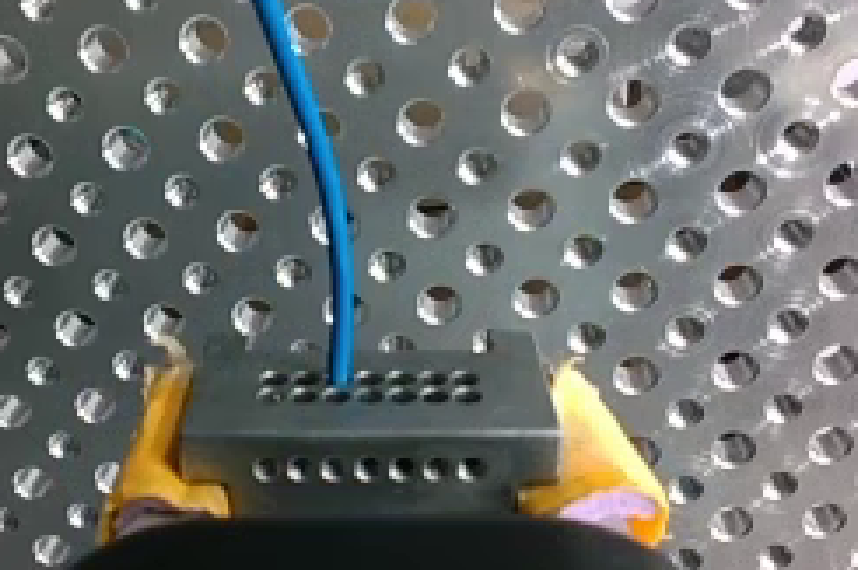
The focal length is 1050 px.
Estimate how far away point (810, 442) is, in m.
0.230
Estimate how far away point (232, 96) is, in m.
0.207
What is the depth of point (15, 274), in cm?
22.8
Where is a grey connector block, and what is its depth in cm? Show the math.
Location: (421, 442)
Opposite edges: (183, 430), (554, 421)
Size in the image = sqrt((554 - 183)^2 + (430 - 421)^2) = 371 px
True size ≈ 4.1 cm
Distance from the camera = focal length * true size / size in the image = 1050 * 4.1 / 371 = 11.6 cm
